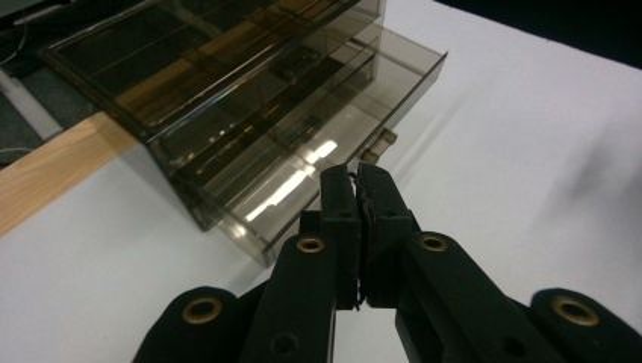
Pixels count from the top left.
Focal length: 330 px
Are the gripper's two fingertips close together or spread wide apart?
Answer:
Close together
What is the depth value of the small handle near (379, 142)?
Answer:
The camera depth at the small handle near (379, 142) is 241mm.
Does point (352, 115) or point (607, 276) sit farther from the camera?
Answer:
Checking point (352, 115) against point (607, 276), the farther from the camera turns out to be point (352, 115).
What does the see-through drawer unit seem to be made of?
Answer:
Tinted clear plastic
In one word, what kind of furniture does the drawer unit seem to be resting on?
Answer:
Table
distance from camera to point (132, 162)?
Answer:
Point (132, 162) appears at a camera distance of 267mm.
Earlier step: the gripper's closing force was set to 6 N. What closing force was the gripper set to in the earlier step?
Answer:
The gripper's closing force was set to 6 N.
